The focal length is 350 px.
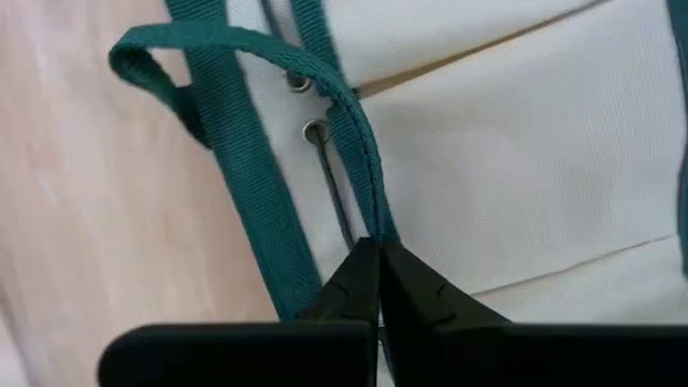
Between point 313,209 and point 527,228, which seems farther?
point 527,228

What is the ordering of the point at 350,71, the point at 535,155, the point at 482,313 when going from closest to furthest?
the point at 482,313 → the point at 350,71 → the point at 535,155

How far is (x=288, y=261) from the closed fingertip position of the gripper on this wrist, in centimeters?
4.6

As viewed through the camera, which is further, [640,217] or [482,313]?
[640,217]

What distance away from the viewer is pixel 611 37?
0.14 m

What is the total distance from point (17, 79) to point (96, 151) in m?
0.04

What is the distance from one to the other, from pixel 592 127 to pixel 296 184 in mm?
132

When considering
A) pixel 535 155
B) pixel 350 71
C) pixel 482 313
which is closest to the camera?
pixel 482 313

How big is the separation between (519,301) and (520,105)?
0.09 meters

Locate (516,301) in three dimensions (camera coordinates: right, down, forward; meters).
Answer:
(0.082, 0.051, 0.167)

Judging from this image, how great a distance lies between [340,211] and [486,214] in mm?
68

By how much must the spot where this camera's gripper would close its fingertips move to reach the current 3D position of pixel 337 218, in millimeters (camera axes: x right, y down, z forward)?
(-14, -10, 32)

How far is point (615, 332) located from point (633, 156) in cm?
15.9

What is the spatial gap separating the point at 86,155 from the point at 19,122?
0.089 feet

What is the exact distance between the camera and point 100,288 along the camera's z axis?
15.4 cm

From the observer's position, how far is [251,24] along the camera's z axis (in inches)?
5.10

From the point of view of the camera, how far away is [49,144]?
0.460 ft

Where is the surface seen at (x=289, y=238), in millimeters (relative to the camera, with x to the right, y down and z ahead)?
(-23, 17, 140)

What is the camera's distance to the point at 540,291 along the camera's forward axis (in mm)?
168

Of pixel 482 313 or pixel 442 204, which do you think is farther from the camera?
pixel 442 204

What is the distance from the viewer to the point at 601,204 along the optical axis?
159 millimetres

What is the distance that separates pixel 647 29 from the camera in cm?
14.0

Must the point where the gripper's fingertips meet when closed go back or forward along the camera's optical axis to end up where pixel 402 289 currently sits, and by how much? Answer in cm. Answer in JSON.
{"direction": "back", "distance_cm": 3.7}

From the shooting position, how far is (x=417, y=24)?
0.431 ft

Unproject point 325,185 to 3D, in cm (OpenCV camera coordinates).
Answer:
(-0.9, -0.5, 13.9)

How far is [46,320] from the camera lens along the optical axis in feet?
0.51

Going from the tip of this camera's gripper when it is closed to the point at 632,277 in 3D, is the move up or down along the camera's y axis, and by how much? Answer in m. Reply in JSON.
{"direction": "down", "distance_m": 0.020}
